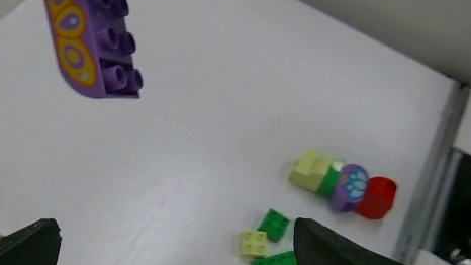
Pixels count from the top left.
### Which sideways move, left or right, lines the gripper up with the small green brick located at (274, 224)?
right

### Going by the photo, to move the purple brick located at (95, 47) to where the small green brick located at (274, 224) is, would you go right or left?
right

### In the frame, which way do you look from the purple brick located at (95, 47) to find the small green brick located at (274, 224): down or up?
down

### If the camera-carrying gripper advances 3 cm, do the fingertips travel past the point even with the purple brick located at (95, 47)? Yes or no?
no

### If the purple brick located at (95, 47) is the reference, is the small green brick located at (274, 224) closer to the camera or farther away?
farther

